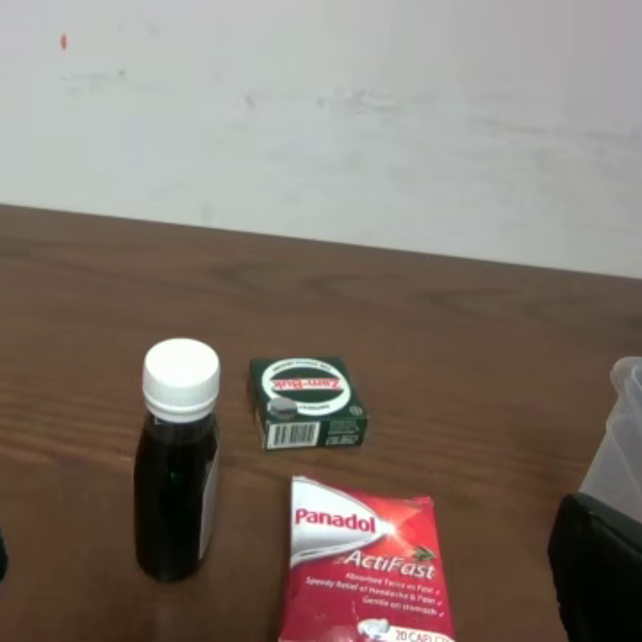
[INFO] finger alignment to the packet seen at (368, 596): Right by 0.043 m; down by 0.130 m.
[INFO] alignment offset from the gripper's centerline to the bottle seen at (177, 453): Left by 0.033 m; down by 0.075 m.
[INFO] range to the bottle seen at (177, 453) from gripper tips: 0.139 m.
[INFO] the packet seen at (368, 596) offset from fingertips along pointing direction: 0.090 m.
